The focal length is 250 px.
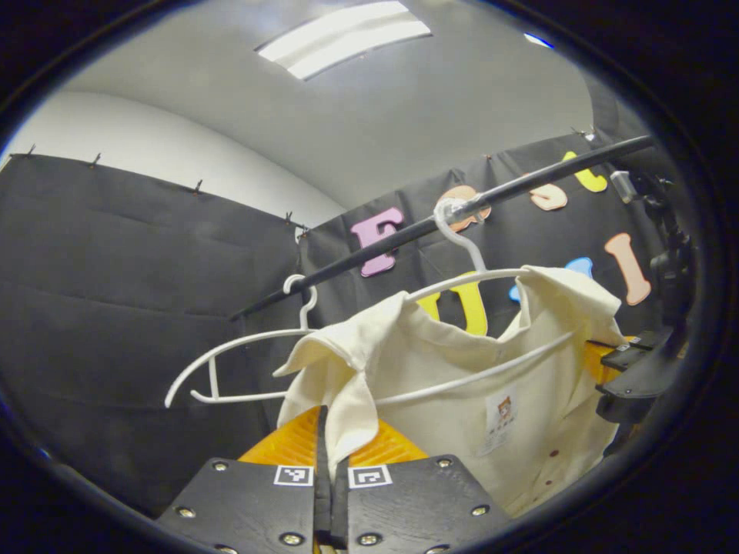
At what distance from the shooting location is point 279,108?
53.50 inches

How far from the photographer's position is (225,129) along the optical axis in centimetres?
139.5

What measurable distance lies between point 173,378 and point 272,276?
0.720m

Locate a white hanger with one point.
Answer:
(482,274)

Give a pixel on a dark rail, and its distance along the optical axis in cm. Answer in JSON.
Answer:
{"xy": [380, 246], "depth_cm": 30.3}

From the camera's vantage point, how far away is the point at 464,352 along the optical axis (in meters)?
0.197

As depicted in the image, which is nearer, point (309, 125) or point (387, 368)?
point (387, 368)

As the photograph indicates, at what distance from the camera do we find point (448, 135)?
70.85 inches

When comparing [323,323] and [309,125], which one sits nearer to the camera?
[323,323]

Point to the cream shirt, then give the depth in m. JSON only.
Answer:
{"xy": [454, 385], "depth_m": 0.175}

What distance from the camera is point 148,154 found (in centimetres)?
77.0

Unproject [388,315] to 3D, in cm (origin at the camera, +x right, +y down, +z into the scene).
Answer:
(1.4, 3.1, 17.3)

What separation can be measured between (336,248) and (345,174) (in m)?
1.292

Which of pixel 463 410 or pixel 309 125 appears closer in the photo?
pixel 463 410

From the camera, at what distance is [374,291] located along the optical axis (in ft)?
3.562

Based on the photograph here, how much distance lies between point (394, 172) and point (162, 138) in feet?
6.567

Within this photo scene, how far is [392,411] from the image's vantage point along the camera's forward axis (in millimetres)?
162

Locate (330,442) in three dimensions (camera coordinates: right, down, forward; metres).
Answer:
(-0.014, 0.088, 0.090)

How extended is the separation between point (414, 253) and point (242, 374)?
0.893 m

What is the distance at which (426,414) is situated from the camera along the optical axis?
16.5 centimetres
